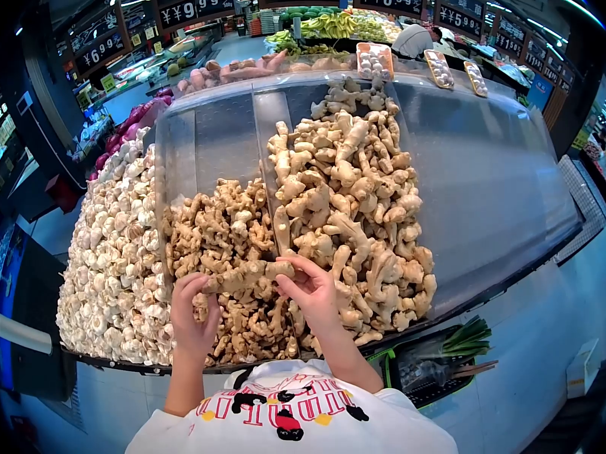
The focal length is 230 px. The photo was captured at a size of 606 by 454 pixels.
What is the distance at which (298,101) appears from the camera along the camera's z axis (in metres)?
0.631

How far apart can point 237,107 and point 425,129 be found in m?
0.618

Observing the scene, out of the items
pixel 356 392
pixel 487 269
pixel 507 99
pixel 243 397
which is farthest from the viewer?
pixel 507 99

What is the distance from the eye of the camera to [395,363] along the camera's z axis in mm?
881

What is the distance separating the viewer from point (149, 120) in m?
0.650

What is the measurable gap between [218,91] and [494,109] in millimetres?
1166

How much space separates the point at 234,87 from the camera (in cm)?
64.7

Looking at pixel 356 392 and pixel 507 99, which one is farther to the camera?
pixel 507 99

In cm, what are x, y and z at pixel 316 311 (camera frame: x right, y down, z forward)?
(1.8, 11.6, 30.6)

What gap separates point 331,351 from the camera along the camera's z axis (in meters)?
0.337

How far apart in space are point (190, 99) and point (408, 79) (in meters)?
0.794

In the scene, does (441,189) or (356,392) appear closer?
(356,392)

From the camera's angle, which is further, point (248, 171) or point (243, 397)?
point (248, 171)

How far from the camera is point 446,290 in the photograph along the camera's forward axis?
0.632 m

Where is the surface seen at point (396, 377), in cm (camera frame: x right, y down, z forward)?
(43.1, 70.5, 85.8)

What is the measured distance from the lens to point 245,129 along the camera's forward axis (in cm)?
63.3

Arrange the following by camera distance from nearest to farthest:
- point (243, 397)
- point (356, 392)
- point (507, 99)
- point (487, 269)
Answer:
point (243, 397) < point (356, 392) < point (487, 269) < point (507, 99)

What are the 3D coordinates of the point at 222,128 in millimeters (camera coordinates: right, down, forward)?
(-240, -293, 619)

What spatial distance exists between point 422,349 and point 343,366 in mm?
1033

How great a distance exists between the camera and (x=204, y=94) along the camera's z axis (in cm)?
63.8

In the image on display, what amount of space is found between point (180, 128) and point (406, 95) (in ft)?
2.477

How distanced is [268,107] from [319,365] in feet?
2.300

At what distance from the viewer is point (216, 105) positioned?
60.7 cm
